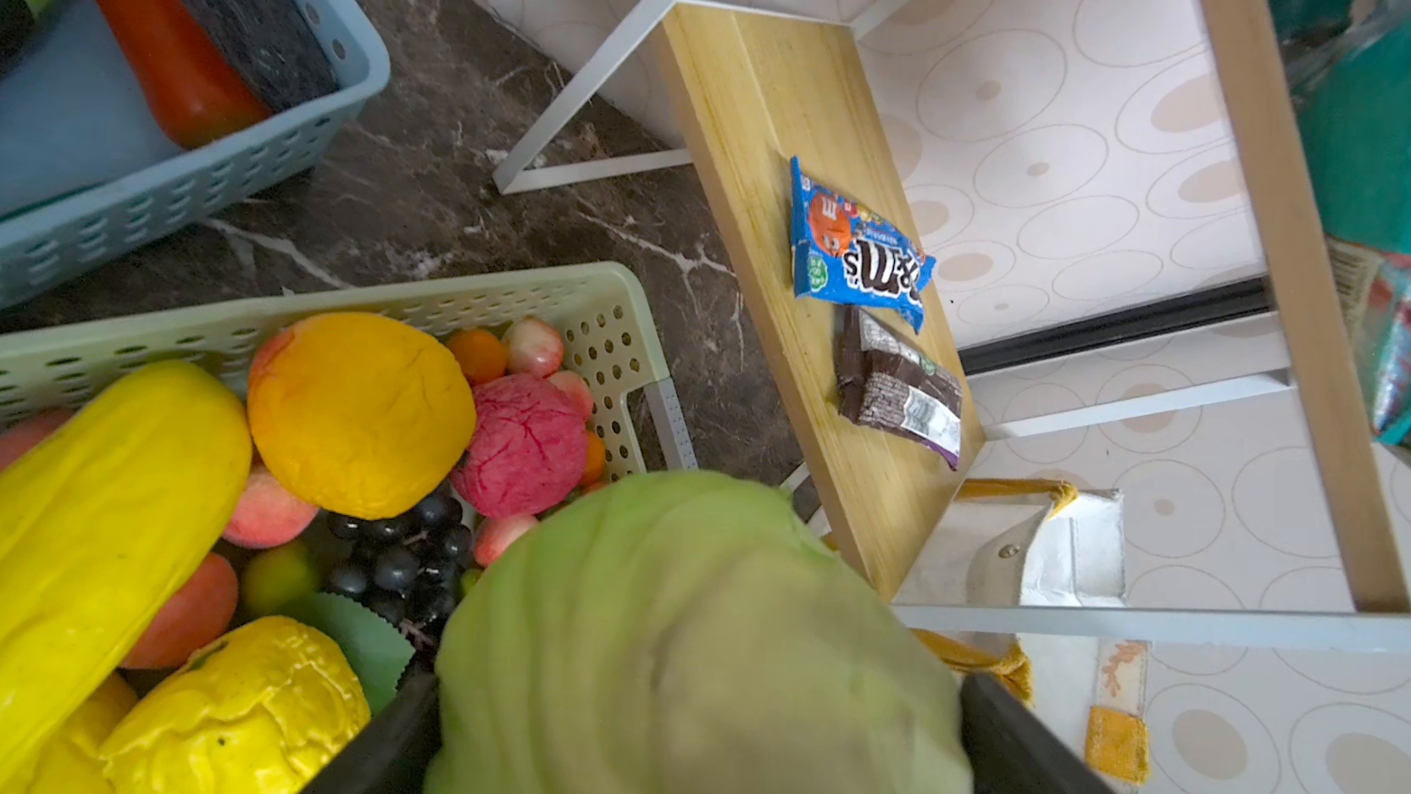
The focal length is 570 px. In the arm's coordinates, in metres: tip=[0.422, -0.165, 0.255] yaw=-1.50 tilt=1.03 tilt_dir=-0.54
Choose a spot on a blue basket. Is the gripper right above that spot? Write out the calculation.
Blue basket: pixel (36, 241)
Going straight down, the gripper lands at: (693, 714)
Gap right in the image ≈ -0.110 m
Gap up in the image ≈ 0.110 m
Image right, in the arm's axes = (cos(yaw), sin(yaw)) = (cos(-1.50), sin(-1.50)) = (0.071, -0.997)
Image up, in the arm's axes = (-sin(yaw), cos(yaw)) = (0.997, 0.071)
Move = gap right · image right + gap up · image up = -0.110 · (0.071, -0.997) + 0.110 · (0.997, 0.071) = (0.102, 0.117) m
New position = tip + move = (0.422, -0.165) + (0.102, 0.117) = (0.524, -0.048) m
Distance to move = √(0.102² + 0.117²) = 0.155 m
Lined up (within 0.02 m)? 0.155 ≥ 0.02, so no
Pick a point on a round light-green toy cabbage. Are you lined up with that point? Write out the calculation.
Round light-green toy cabbage: pixel (634, 721)
Going straight down, the gripper lands at: (693, 714)
Gap right in the image ≈ -0.024 m
Gap up in the image ≈ 0.005 m
Image right, in the arm's axes = (cos(yaw), sin(yaw)) = (cos(-1.50), sin(-1.50)) = (0.071, -0.997)
Image up, in the arm's axes = (-sin(yaw), cos(yaw)) = (0.997, 0.071)
Move = gap right · image right + gap up · image up = -0.024 · (0.071, -0.997) + 0.005 · (0.997, 0.071) = (0.003, 0.024) m
New position = tip + move = (0.422, -0.165) + (0.003, 0.024) = (0.425, -0.141) m
Distance to move = √(0.003² + 0.024²) = 0.024 m
Lined up (within 0.02 m)? 0.024 ≥ 0.02, so no
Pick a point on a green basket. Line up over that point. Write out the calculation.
Green basket: pixel (583, 305)
Going straight down, the gripper lands at: (693, 714)
Gap right in the image ≈ 0.092 m (measured in the arm's xy plane; from this camera angle, the point appears left of the landing spot)
Gap up in the image ≈ 0.165 m
Image right, in the arm's axes = (cos(yaw), sin(yaw)) = (cos(-1.50), sin(-1.50)) = (0.071, -0.997)
Image up, in the arm's axes = (-sin(yaw), cos(yaw)) = (0.997, 0.071)
Move = gap right · image right + gap up · image up = 0.092 · (0.071, -0.997) + 0.165 · (0.997, 0.071) = (0.171, -0.080) m
New position = tip + move = (0.422, -0.165) + (0.171, -0.080) = (0.593, -0.245) m
Distance to move = √(0.171² + (-0.080)²) = 0.189 m
Lined up to begin with (within 0.02 m)? 0.189 ≥ 0.02, so no
